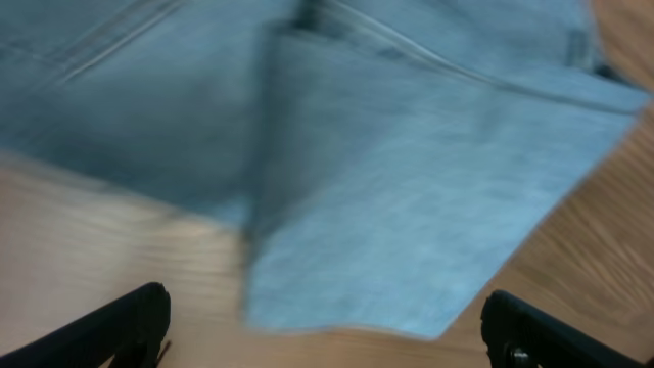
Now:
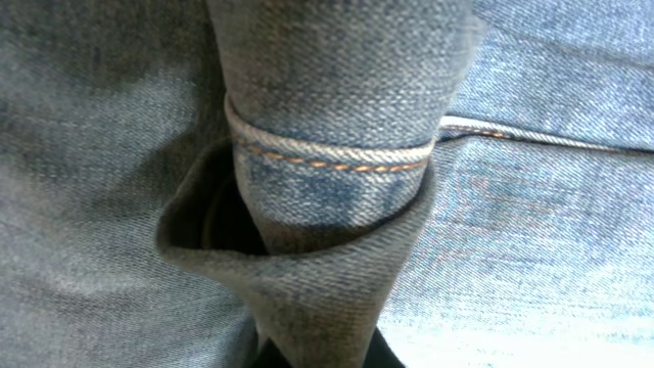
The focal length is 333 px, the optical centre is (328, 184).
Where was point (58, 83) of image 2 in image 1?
out of view
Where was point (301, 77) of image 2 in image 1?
out of view
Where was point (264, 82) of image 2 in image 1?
out of view
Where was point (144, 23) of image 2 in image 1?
out of view
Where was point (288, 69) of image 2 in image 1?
out of view
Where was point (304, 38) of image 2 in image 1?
out of view
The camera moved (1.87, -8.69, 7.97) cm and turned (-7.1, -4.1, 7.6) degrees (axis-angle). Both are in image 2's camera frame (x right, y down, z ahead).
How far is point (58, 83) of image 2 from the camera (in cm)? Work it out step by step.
Same point in image 1: out of view, so can't triangulate
Estimated depth ≈ 7.5 cm
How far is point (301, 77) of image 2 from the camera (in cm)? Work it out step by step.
Same point in image 1: out of view, so can't triangulate
Estimated depth ≈ 5.1 cm
